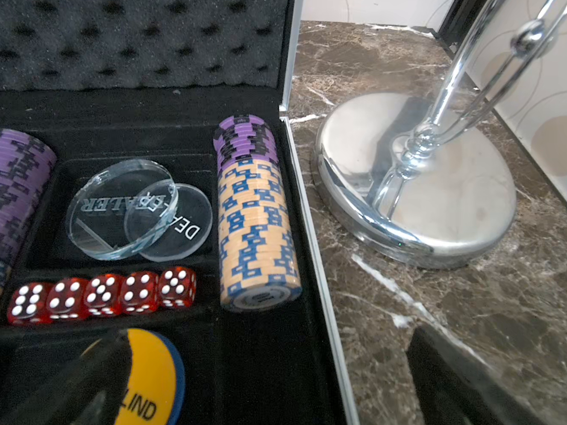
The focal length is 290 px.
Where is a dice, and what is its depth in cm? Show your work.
Position in the image: (178, 280)
Edge pixels: (158, 287), (196, 287)
Size in pixels = 196 - 158 = 38 px
Real size ≈ 1.9 cm
Distance from the camera = focal length × real size / size in pixels = 290 × 1.9 / 38 = 14.5 cm
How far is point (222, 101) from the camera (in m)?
0.20
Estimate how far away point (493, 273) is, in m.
0.18
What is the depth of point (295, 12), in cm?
15.7
